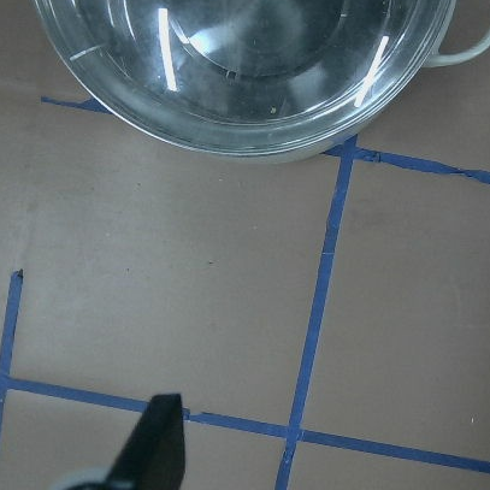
### so is the lid at (x=235, y=33) left of the tool tip or what
(Y/N)
Y

### In the approach direction, what's the distance between the fingertips and the lid at (x=235, y=33) in centimeters?
26.7 centimetres

### What vertical jog, in the gripper's own frame, puts the fingertips in line with the lid at (x=235, y=33) in centimeters?
15.2 centimetres up

